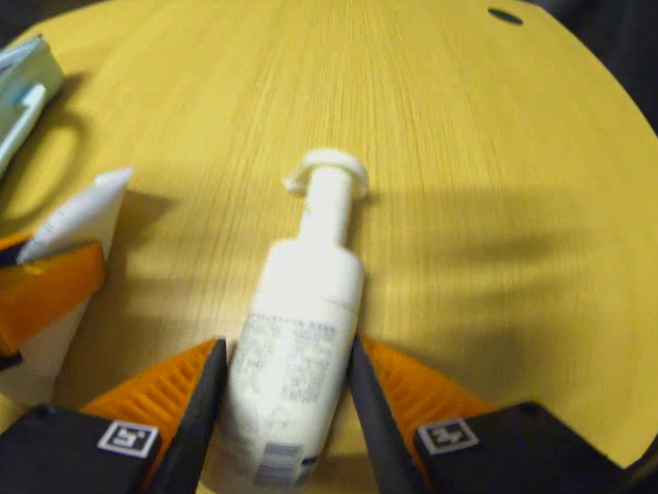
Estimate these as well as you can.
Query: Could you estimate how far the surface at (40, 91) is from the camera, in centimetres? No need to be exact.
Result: 19cm
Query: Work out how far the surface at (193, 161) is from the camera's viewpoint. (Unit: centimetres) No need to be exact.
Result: 22cm
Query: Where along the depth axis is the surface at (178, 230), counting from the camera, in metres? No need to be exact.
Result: 0.20m
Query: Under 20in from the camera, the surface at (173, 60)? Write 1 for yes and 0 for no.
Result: 1
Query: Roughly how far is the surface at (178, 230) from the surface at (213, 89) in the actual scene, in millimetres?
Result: 162mm
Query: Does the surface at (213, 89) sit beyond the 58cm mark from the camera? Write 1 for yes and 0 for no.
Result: 0
